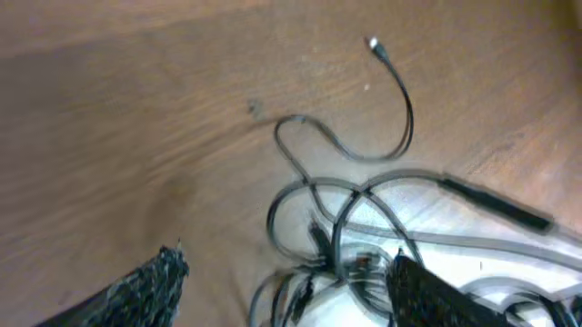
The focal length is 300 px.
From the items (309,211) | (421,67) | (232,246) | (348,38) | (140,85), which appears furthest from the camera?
(421,67)

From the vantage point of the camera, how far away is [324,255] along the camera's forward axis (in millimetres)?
264

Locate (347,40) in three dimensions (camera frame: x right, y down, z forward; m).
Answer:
(0.057, -0.125, 0.297)

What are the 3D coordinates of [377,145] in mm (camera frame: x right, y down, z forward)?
(89, -19, 306)

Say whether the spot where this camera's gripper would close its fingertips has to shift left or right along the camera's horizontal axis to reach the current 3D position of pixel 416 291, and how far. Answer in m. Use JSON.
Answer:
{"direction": "right", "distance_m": 0.037}

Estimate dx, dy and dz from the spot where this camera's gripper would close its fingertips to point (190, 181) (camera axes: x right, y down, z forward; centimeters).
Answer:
(-7.2, -2.1, 11.8)

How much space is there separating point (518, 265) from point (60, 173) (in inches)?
21.74

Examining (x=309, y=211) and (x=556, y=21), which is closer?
(x=309, y=211)

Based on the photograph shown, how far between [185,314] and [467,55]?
1.477ft

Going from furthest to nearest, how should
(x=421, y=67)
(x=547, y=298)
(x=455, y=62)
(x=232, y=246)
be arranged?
(x=547, y=298), (x=455, y=62), (x=421, y=67), (x=232, y=246)

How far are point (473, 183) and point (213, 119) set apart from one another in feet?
1.128

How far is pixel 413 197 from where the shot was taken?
0.326m

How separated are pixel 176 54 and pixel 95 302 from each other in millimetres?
194

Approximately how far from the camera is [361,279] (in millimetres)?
283

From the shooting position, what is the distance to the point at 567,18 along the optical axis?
1.909 ft

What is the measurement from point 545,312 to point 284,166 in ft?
1.642

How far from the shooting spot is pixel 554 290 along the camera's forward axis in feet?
1.553

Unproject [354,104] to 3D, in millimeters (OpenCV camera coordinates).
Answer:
(62, -59, 295)

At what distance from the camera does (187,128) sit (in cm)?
21.5

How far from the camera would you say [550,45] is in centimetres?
53.6

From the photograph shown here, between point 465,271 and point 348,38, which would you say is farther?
point 465,271

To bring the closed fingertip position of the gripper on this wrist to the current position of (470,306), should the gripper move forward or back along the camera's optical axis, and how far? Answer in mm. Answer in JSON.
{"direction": "back", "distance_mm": 31}

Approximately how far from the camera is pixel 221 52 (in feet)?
0.761

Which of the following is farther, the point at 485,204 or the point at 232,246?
the point at 485,204

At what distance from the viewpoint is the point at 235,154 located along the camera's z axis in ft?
0.758

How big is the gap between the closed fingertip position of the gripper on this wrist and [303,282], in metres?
0.171

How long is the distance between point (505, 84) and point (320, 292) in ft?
1.389
